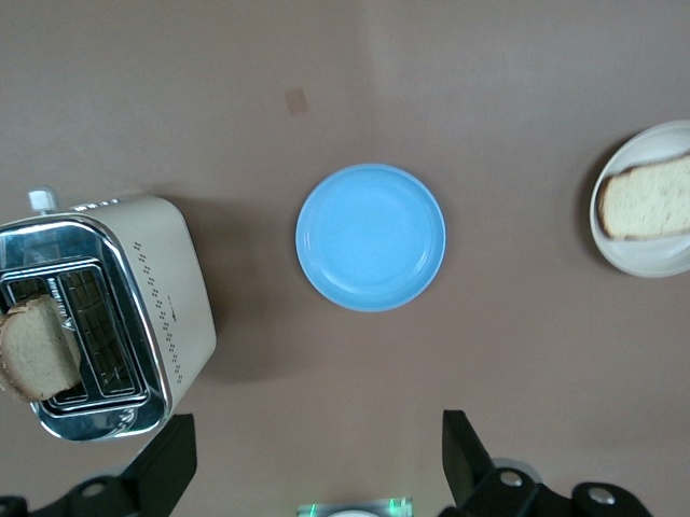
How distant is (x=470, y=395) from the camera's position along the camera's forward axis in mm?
640

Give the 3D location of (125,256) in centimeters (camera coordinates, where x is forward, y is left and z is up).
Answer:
(40.8, 21.9, 0.6)

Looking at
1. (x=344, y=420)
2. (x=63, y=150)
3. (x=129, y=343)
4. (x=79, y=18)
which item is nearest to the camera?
(x=129, y=343)

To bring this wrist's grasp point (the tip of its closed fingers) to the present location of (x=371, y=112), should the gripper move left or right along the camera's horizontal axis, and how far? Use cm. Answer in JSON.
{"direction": "right", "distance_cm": 4.0}

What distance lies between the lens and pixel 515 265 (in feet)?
1.918

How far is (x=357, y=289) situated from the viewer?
1.922ft

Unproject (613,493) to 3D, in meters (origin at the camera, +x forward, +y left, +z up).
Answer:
(0.094, -0.060, -0.052)

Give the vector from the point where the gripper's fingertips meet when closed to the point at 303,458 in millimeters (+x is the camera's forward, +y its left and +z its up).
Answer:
(509, 62, -254)

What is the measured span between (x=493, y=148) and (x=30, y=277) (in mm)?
545

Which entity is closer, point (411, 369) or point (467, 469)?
point (467, 469)

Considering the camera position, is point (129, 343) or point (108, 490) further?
point (129, 343)

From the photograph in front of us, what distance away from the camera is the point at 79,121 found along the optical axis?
53.9 centimetres

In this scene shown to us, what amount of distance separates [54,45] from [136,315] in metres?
0.370

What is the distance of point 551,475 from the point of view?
0.678 metres

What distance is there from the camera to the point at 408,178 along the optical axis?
53.6cm

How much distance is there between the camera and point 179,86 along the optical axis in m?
0.527

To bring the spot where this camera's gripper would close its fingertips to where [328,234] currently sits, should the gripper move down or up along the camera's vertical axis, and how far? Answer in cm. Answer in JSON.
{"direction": "up", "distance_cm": 10.1}

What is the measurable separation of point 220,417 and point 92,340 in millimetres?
283

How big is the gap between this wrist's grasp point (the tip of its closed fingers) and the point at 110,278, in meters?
0.332

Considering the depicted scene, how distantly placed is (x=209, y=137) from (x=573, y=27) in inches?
18.63

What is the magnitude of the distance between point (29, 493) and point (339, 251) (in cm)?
67.2

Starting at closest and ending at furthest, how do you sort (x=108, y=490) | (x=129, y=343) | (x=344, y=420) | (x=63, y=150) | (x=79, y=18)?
(x=108, y=490)
(x=129, y=343)
(x=79, y=18)
(x=63, y=150)
(x=344, y=420)

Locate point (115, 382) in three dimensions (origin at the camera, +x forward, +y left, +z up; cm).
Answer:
(44.6, 25.0, -12.9)

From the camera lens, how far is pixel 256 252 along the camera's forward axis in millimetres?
583

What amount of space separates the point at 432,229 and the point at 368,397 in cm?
27.8

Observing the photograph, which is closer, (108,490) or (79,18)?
(108,490)

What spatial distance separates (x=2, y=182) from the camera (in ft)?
1.840
